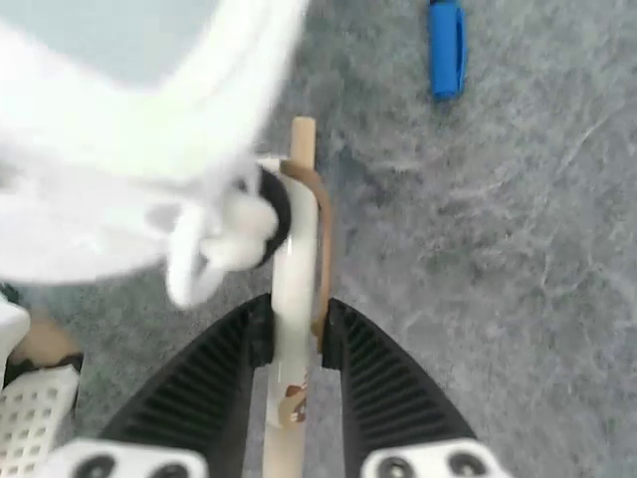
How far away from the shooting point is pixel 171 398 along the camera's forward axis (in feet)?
0.30

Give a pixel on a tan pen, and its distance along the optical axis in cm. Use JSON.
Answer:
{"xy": [294, 290], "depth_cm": 12.7}

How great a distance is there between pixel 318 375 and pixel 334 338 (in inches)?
5.48

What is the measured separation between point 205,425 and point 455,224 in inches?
7.55

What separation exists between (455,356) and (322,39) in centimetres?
18.8

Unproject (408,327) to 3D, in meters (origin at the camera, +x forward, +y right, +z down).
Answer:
(0.253, 0.046, 0.050)

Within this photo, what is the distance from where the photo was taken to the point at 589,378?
25.5 centimetres

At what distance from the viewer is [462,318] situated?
253 mm

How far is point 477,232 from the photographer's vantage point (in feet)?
0.82

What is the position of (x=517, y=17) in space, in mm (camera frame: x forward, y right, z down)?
(237, 100, -117)

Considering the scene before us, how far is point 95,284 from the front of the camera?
0.25 m

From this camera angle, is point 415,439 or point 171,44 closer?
point 415,439

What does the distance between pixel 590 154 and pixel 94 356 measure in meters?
0.30

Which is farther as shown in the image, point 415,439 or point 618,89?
point 618,89

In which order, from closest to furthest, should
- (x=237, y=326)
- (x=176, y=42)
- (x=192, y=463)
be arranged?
1. (x=192, y=463)
2. (x=237, y=326)
3. (x=176, y=42)

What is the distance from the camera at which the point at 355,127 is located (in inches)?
9.58

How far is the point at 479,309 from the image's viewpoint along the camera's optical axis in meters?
0.25

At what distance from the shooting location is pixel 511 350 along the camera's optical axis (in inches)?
10.00
